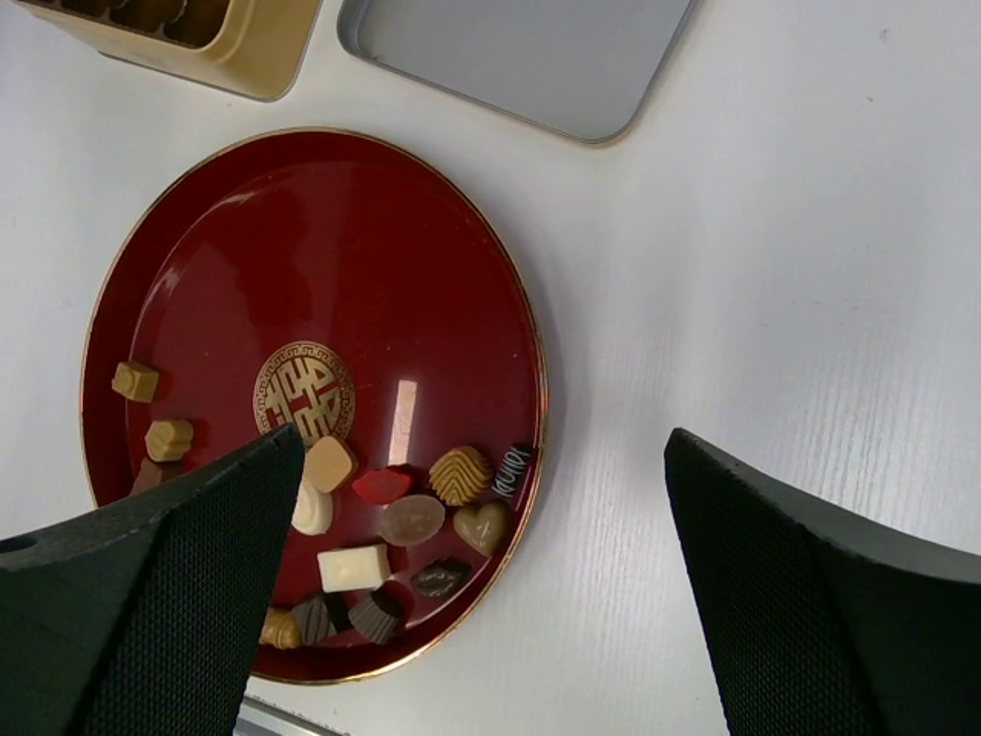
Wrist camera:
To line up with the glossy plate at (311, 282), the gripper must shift left.
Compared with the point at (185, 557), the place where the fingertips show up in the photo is higher.
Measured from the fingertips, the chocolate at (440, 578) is 184 mm away.
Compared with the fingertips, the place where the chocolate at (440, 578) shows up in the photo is lower.
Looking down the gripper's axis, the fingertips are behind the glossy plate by 179 mm.
